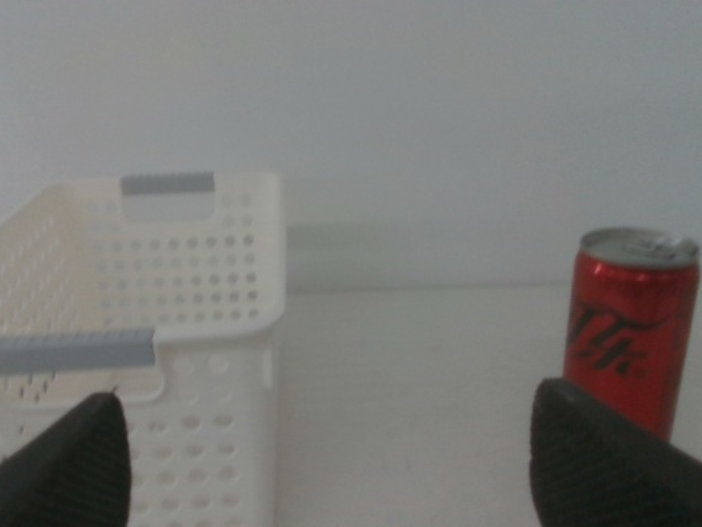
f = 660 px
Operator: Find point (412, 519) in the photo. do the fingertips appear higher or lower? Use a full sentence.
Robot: The fingertips are higher in the photo.
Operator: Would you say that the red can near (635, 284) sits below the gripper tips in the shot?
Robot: No.
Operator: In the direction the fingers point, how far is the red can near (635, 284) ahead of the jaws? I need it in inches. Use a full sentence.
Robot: Counting only the direction the gripper points, the red can near (635, 284) is ahead of the jaw tips by 6.6 in.
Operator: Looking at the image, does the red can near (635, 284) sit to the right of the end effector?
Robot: yes
